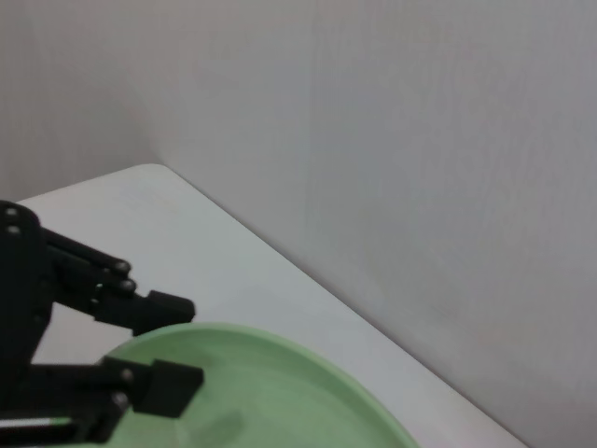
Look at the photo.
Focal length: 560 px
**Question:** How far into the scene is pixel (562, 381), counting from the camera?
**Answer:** Roughly 39.1 centimeters from the viewpoint.

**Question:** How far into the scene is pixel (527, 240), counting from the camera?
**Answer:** Roughly 37.3 centimeters from the viewpoint.

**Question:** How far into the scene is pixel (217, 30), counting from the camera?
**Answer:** Roughly 53.5 centimeters from the viewpoint.

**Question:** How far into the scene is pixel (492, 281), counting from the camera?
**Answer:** Roughly 40.4 centimeters from the viewpoint.

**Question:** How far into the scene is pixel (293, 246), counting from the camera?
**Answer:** Roughly 57.6 centimeters from the viewpoint.

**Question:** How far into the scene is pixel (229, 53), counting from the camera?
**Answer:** Roughly 53.7 centimeters from the viewpoint.

